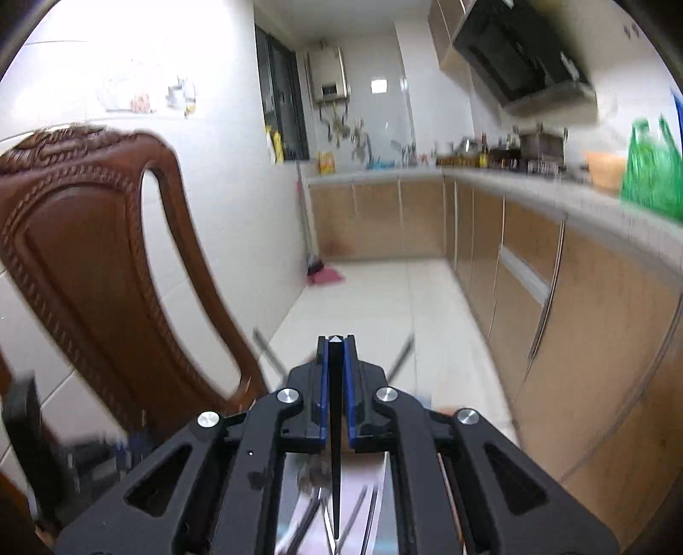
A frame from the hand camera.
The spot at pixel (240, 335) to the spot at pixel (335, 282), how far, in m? approx. 1.59 metres
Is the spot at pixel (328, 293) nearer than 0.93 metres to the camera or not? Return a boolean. false
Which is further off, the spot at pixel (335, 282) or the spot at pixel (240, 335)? the spot at pixel (335, 282)
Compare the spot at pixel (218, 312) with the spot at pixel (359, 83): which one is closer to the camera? the spot at pixel (218, 312)
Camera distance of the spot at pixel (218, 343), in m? approx. 0.99 metres
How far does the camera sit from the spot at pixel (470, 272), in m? approx. 1.38 metres
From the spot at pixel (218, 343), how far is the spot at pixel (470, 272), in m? approx. 1.35 metres
